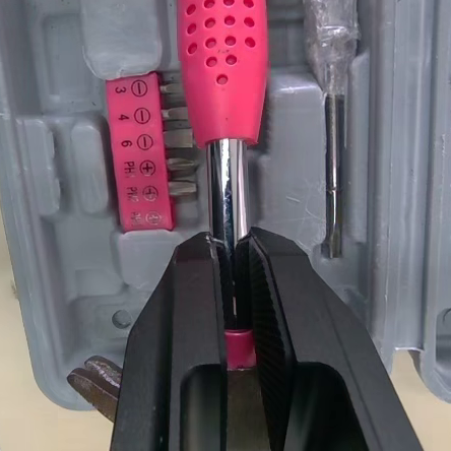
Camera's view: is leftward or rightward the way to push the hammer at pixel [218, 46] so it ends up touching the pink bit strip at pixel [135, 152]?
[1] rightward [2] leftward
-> 2
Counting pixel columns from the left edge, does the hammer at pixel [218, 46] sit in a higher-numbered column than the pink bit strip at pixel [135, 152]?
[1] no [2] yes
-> 2
